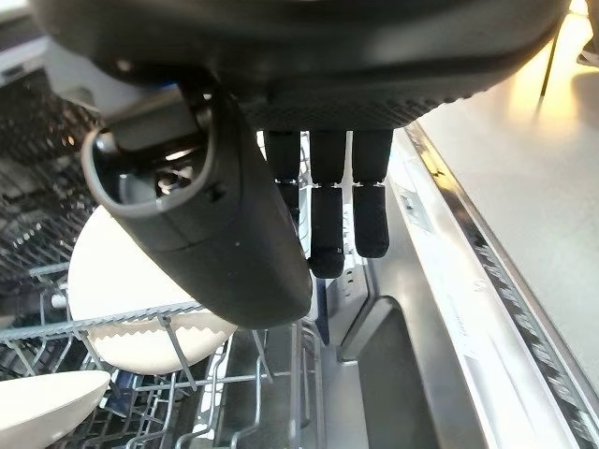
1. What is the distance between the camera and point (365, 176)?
That's 5.6 inches.
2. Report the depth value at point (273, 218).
2.6 inches from the camera.
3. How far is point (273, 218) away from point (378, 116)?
Close to 1.6 inches.
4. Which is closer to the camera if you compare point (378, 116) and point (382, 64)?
Point (382, 64), I think.
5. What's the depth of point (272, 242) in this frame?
2.7 inches from the camera.
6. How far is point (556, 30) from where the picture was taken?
Somewhere near 2.0 inches.
